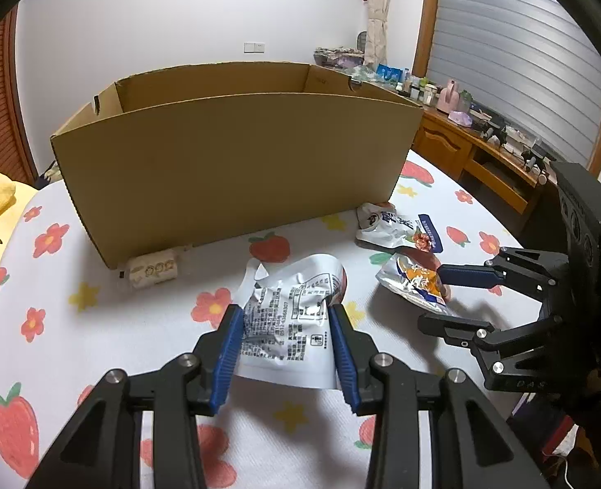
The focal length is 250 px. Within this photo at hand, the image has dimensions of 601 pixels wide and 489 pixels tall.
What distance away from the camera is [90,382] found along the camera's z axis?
104 mm

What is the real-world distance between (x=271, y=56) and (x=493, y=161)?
179.6 centimetres

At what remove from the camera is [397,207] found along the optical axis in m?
0.29

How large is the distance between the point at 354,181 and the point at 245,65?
249 mm

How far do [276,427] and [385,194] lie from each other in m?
0.25

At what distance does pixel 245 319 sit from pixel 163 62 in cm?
203.9

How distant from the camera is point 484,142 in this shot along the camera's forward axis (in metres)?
0.95

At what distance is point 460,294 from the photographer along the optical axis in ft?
0.67

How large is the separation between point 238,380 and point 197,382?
0.08 metres

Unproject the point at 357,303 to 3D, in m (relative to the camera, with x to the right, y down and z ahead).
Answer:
(0.044, 0.044, 0.186)

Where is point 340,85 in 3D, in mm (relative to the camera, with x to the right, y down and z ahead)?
(57, -216, 295)

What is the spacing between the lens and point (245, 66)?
29.9 centimetres

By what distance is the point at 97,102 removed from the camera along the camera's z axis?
16.0cm

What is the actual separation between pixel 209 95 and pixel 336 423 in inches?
15.73

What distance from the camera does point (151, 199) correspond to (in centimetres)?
14.9

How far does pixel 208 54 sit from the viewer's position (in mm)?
1419

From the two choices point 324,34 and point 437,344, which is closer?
point 437,344

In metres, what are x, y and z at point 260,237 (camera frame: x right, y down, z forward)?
(-0.035, -0.006, 0.220)

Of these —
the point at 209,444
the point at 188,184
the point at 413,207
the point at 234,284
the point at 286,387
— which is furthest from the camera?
the point at 413,207

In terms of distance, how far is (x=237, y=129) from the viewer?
0.14 meters

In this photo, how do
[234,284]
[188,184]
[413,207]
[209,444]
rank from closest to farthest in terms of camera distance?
1. [209,444]
2. [188,184]
3. [234,284]
4. [413,207]

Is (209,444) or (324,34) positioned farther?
(324,34)

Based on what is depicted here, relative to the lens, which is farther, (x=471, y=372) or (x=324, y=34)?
(x=324, y=34)
